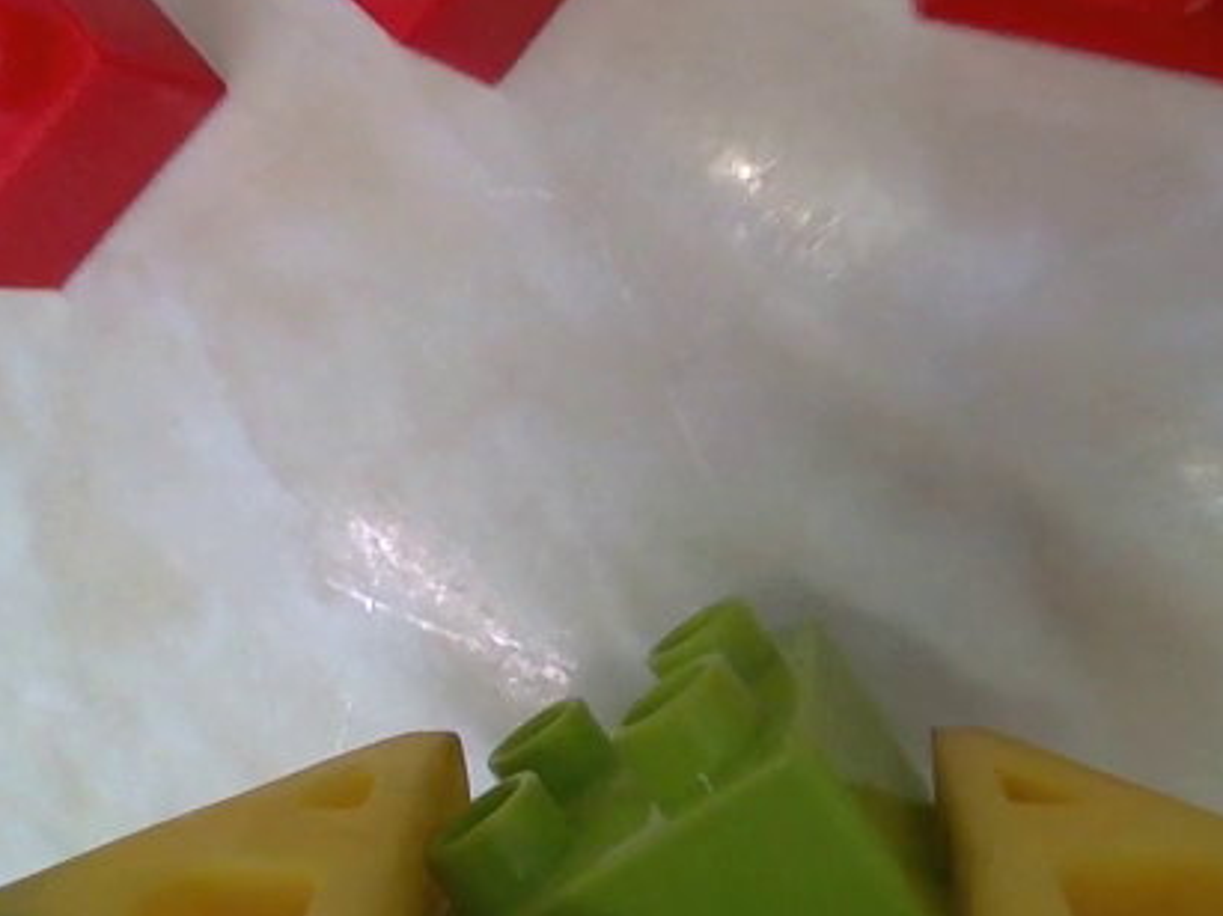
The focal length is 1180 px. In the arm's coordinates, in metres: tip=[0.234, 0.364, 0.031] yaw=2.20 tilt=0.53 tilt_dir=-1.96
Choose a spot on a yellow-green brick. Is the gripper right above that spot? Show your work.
Yellow-green brick: pixel (706, 881)
Spot straight below the gripper: (668, 799)
Gap right in the picture: about 0.008 m
Gap up in the picture: about 0.002 m
Picture right, in the arm's axes = (cos(yaw), sin(yaw)) = (cos(2.20), sin(2.20)) = (-0.589, 0.808)
Picture up, in the arm's axes = (-sin(yaw), cos(yaw)) = (-0.808, -0.589)
Move = gap right * picture right + gap up * picture up = 0.008 * (-0.589, 0.808) + 0.002 * (-0.808, -0.589) = (-0.006, 0.005) m
Goal = tip + move = (0.234, 0.364) + (-0.006, 0.005) = (0.228, 0.369) m
Distance to move = sqrt((-0.006)^2 + 0.005^2) = 0.008 m
Lined up (within 0.02 m)? 0.008 < 0.02, so yes
